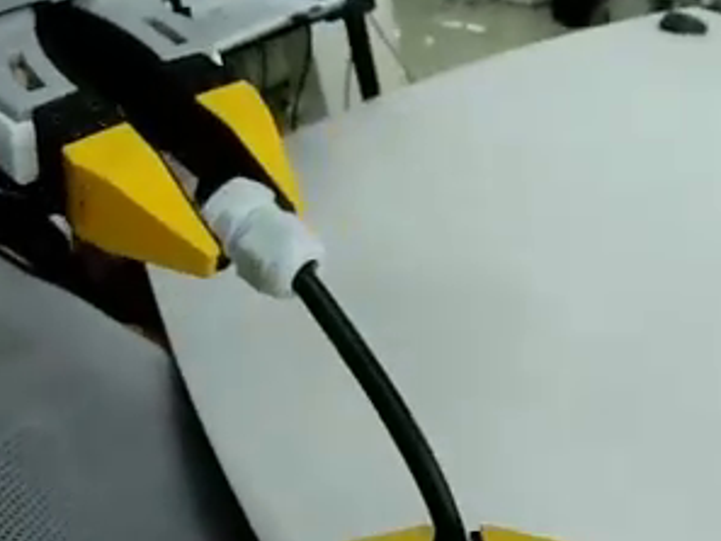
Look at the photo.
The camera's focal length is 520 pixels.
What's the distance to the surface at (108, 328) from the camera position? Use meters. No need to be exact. about 0.36 meters
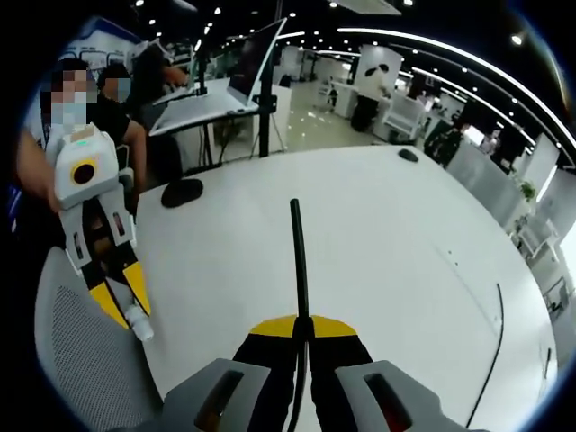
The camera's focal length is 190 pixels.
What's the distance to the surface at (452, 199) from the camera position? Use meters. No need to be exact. about 0.54 meters
